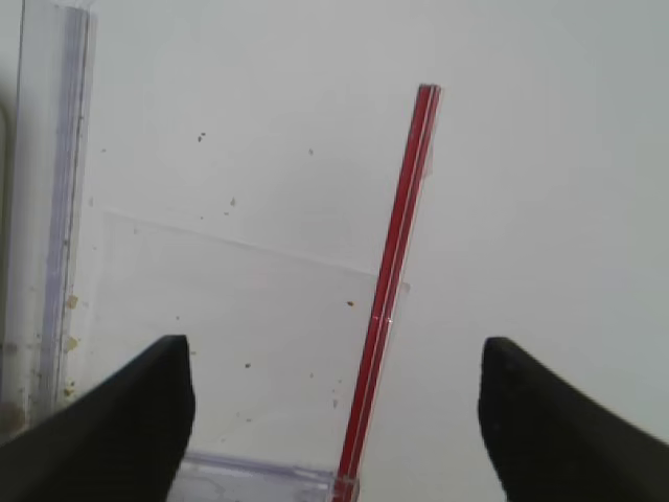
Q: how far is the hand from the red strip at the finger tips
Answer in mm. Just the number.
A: 155
